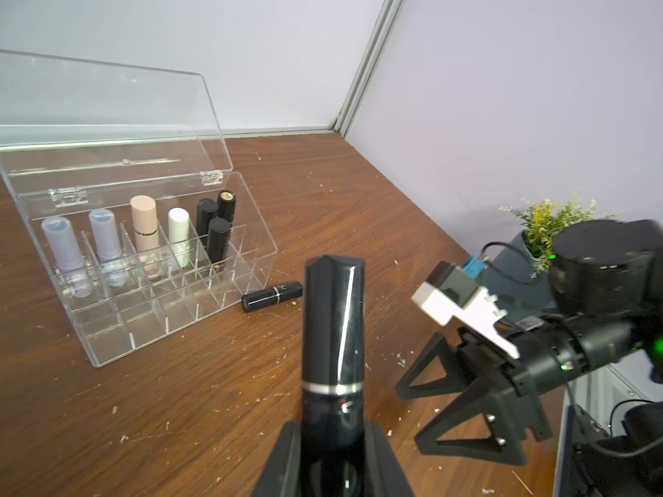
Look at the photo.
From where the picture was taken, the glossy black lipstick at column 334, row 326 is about 8 cm away.
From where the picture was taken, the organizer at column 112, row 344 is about 25 cm away.
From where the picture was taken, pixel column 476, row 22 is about 55 cm away.
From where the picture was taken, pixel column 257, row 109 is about 60 cm away.
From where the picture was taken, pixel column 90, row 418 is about 21 cm away.
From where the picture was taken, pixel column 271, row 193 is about 48 cm away.
